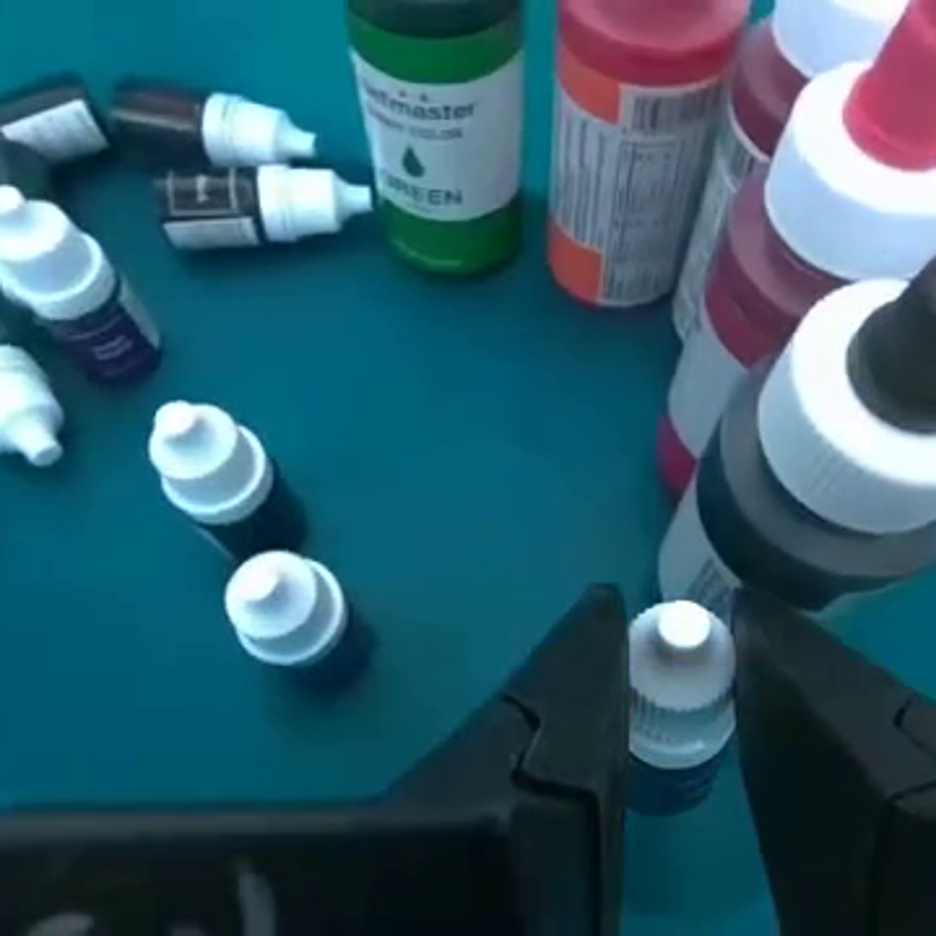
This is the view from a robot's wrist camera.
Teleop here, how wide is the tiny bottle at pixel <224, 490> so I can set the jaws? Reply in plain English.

My estimate is 1.7 centimetres.

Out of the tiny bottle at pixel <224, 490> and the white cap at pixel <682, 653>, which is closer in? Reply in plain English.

The white cap is in front.

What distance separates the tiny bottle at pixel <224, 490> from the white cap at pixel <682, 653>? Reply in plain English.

Looks like 9.0 centimetres.

